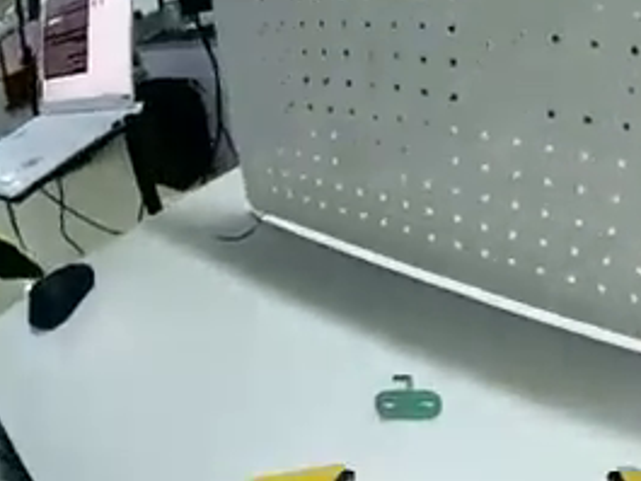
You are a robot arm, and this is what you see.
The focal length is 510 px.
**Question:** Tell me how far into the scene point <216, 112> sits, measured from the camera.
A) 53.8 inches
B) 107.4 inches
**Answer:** B)

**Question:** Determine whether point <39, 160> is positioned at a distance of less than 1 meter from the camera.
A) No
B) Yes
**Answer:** B)

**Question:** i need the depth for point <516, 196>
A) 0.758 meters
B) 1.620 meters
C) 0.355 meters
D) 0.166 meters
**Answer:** C)

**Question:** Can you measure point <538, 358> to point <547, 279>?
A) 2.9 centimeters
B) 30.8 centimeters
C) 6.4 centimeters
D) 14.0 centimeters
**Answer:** C)

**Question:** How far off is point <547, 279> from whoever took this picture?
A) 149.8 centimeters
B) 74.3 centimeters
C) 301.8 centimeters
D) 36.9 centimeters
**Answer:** D)

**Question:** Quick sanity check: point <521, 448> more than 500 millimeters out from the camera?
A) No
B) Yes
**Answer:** A)

